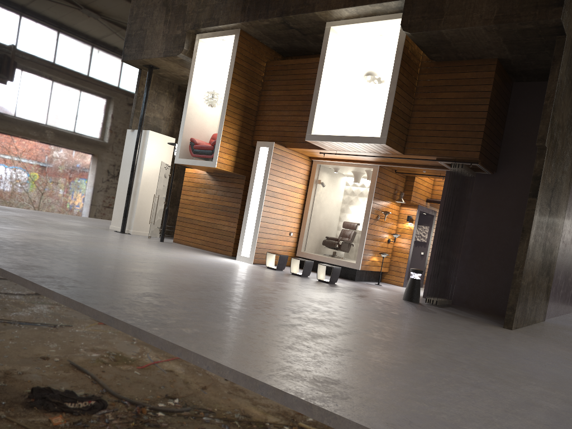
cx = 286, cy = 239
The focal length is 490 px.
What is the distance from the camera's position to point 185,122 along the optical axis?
13.3 m

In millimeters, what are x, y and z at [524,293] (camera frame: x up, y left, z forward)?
(-980, -4301, 8931)

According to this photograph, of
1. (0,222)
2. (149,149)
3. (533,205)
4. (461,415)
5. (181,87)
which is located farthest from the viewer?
(181,87)

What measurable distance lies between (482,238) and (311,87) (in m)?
5.48

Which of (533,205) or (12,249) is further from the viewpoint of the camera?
(533,205)

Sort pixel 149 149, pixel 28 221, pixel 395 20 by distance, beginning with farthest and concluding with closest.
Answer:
1. pixel 149 149
2. pixel 28 221
3. pixel 395 20

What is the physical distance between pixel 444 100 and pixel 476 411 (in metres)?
8.09

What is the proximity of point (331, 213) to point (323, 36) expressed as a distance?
4920mm

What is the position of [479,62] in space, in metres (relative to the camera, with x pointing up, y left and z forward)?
(3.55, -3.89, 9.93)

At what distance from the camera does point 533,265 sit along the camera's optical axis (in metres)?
9.21

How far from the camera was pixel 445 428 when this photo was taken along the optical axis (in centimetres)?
313

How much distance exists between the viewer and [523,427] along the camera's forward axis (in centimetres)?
343

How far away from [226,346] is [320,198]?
1015cm

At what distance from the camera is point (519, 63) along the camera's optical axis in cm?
980

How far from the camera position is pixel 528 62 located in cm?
969

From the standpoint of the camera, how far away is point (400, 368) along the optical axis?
448 centimetres

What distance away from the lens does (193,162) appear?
1297cm

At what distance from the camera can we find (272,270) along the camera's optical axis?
11.8m

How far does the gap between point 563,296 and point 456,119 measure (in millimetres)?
6701

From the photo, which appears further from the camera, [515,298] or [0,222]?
[0,222]

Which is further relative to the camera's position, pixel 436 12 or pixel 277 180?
pixel 277 180

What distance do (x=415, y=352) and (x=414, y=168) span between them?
26.0 ft

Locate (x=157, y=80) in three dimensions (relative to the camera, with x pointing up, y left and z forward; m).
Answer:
(5.08, 4.11, 15.80)
